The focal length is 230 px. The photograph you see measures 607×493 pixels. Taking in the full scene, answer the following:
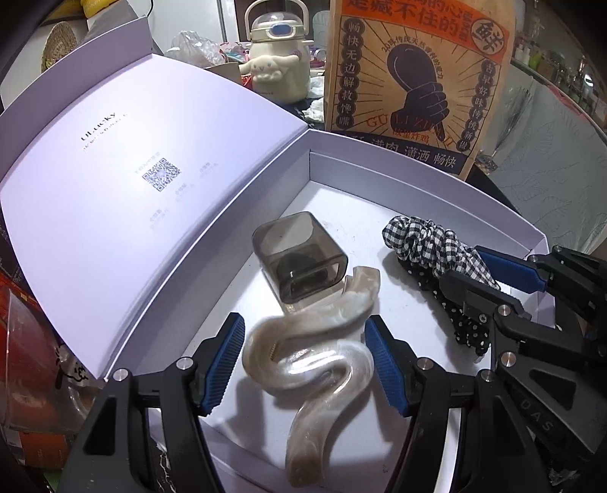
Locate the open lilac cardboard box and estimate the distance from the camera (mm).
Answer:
(429,182), 151 mm

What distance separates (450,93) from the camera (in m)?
0.124

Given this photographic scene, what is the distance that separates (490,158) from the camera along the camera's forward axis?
3.512ft

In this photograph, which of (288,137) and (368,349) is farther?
(288,137)

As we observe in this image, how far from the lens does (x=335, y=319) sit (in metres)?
0.110

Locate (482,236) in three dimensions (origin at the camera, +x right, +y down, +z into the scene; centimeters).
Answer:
(15.1, -1.7, 15.2)

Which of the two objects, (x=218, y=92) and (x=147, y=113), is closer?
(x=147, y=113)

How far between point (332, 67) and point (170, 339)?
214 millimetres

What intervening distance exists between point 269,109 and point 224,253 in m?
0.119

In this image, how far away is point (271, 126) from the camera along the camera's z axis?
153 mm

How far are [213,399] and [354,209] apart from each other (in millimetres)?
172

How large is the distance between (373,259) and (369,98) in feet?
0.421

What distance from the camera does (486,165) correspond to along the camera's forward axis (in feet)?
3.439

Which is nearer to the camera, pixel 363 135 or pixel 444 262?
pixel 444 262

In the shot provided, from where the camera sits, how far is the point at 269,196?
15.9cm

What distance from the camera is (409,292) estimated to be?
152 mm

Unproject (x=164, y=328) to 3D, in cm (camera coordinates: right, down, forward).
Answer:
(-7.7, 4.0, 10.9)

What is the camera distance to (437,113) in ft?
0.467
